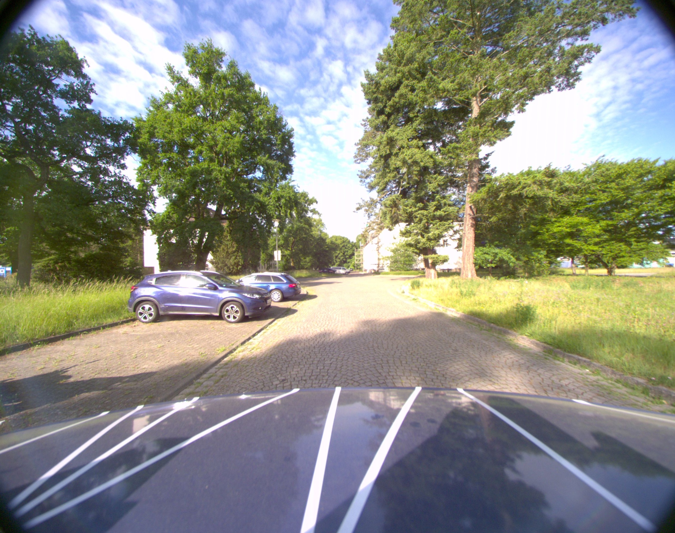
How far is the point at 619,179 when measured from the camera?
67.7 ft

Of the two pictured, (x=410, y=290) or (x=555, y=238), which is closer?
(x=410, y=290)

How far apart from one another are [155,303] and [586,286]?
58.8 feet

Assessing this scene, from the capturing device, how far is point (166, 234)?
29.1 m

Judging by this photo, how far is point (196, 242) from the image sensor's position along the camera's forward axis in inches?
937

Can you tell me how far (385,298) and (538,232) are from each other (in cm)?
2473

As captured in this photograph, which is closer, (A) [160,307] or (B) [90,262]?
(A) [160,307]

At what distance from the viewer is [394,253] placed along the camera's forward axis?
4783 centimetres

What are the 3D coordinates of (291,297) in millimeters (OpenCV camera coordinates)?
(-2368, 1412, 11720)

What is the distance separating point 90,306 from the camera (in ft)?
23.7

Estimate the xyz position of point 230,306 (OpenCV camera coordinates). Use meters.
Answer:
(-3.38, 1.15, 7.39)

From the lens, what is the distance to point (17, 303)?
626cm

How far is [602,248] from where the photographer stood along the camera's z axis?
22.1 m

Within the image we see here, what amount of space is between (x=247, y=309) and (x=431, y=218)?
51.0ft

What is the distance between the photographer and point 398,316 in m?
8.04

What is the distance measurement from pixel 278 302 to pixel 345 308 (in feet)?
12.2

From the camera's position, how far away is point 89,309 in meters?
7.03

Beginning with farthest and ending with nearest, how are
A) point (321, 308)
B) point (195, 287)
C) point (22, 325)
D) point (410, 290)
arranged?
point (410, 290) → point (321, 308) → point (195, 287) → point (22, 325)

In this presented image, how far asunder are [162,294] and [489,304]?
1053 centimetres

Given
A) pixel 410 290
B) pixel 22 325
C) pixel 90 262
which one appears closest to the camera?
pixel 22 325

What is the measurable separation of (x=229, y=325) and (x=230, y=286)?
1.81 m

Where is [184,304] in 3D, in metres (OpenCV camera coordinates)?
(-4.57, 1.04, 7.01)

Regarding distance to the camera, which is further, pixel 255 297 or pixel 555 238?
pixel 555 238
